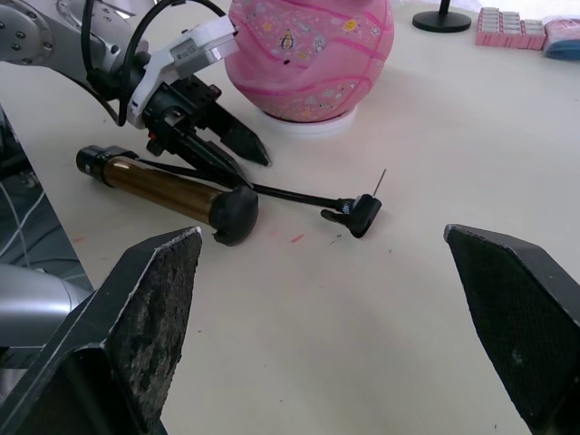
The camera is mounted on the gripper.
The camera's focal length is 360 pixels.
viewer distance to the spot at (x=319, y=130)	374 mm
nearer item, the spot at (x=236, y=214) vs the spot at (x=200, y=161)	the spot at (x=236, y=214)
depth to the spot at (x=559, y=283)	65 mm
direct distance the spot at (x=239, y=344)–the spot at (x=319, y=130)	238 mm
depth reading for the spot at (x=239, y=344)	218 mm
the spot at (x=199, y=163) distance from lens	303 mm
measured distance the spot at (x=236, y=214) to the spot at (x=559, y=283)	212 mm
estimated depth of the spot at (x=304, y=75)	310 mm
